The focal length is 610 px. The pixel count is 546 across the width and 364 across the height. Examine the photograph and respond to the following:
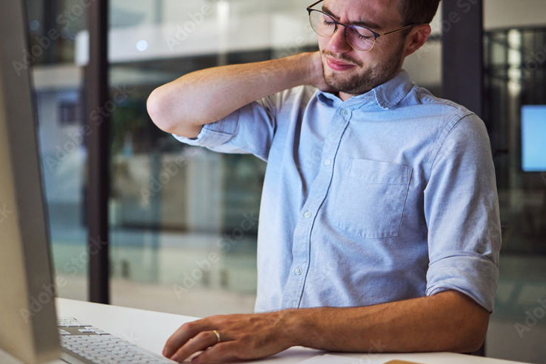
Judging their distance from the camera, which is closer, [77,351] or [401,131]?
[77,351]

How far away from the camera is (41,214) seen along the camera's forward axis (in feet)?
1.91

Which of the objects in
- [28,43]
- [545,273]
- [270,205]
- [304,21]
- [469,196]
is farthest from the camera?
[304,21]

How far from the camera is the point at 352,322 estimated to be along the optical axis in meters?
1.05

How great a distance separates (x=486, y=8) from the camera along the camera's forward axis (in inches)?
78.3

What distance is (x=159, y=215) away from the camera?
299 centimetres

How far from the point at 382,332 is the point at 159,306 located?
208cm

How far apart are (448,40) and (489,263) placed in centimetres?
101

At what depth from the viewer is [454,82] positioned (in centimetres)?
197

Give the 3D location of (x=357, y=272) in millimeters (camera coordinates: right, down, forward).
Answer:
(184, 196, 1341)

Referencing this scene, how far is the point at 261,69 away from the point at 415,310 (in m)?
0.69

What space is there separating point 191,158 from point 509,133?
4.73ft

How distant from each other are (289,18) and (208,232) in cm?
106

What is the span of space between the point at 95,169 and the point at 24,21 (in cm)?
225

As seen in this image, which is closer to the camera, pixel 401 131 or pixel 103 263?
pixel 401 131

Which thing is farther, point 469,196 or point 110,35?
point 110,35

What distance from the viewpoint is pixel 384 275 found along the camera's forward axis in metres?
1.33

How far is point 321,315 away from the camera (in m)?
1.06

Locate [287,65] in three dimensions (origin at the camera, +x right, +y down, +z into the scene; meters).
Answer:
(0.03, -0.29, 1.49)

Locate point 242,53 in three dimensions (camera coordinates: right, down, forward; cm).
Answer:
(-14, -57, 269)

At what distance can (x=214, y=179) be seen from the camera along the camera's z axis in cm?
284

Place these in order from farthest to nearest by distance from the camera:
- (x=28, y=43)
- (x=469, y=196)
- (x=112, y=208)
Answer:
(x=112, y=208) → (x=469, y=196) → (x=28, y=43)

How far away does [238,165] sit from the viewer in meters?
2.77
